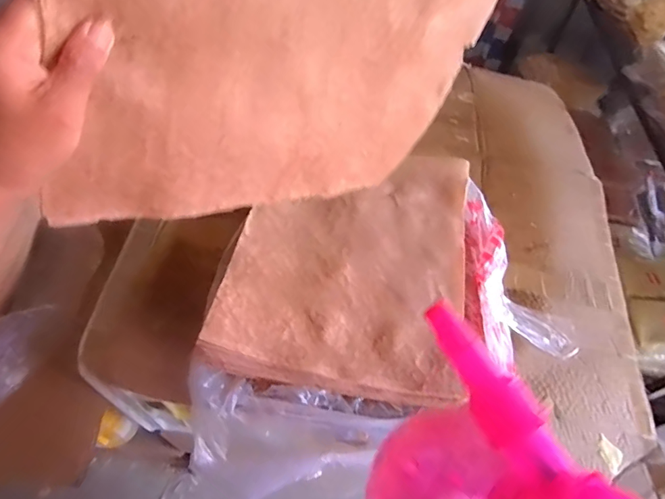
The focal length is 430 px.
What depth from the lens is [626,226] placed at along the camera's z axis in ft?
5.52

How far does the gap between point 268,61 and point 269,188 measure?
0.15m

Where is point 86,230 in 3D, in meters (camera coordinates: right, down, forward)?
(-0.420, -0.033, 0.724)

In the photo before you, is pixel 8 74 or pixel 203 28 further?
pixel 203 28

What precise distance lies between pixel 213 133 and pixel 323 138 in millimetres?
122

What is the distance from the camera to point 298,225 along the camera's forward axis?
2.013 feet

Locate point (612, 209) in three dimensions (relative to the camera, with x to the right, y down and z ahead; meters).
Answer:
(1.092, -0.156, 1.678)

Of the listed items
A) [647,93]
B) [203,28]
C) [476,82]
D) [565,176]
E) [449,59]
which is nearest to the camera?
[203,28]

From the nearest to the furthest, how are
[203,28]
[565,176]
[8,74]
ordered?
1. [8,74]
2. [203,28]
3. [565,176]

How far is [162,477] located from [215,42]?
52.28 inches

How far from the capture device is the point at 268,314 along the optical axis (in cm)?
52.3

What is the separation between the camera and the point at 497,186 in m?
0.77

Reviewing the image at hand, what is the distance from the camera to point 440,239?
613 mm

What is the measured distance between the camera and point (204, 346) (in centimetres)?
48.6

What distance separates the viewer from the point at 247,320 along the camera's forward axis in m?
0.51

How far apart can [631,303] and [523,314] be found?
987mm

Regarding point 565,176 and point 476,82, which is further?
point 476,82

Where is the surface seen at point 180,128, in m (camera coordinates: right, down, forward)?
(-0.119, -0.095, 0.332)

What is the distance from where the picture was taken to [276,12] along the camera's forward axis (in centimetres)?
30.2

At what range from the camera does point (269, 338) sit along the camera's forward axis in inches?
19.74

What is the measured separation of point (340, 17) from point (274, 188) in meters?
0.18

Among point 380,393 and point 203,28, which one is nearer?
point 203,28

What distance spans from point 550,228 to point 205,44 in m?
0.63
